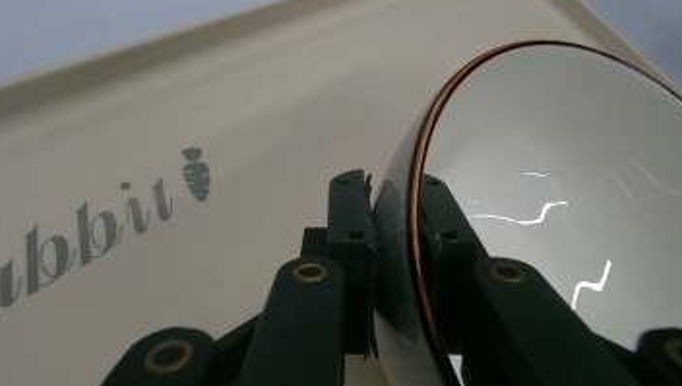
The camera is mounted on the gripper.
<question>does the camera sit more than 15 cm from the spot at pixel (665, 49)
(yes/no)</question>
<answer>Yes.</answer>
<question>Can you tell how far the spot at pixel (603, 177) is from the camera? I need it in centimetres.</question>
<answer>Roughly 12.0 cm from the viewpoint.</answer>
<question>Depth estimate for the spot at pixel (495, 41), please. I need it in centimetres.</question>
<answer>Around 22.6 cm.</answer>
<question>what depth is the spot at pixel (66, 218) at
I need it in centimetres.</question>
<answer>Depth: 12.0 cm.</answer>
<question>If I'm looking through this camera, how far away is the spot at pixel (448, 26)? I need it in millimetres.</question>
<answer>Roughly 219 mm from the viewpoint.</answer>
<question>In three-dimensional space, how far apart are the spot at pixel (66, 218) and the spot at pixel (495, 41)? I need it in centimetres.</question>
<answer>It comes to 21.3 cm.</answer>
